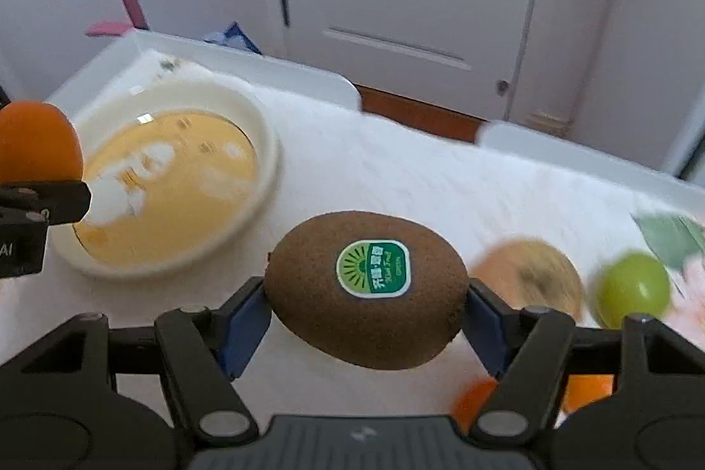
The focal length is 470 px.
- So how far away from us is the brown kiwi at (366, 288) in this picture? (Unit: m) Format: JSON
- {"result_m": 0.118}
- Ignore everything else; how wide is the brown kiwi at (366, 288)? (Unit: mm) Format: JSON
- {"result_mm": 56}
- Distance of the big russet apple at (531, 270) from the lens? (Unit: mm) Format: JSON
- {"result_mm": 237}
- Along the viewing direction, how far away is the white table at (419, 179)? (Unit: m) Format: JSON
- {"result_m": 0.357}
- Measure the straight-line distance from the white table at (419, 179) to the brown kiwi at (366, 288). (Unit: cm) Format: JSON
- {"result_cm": 24.4}
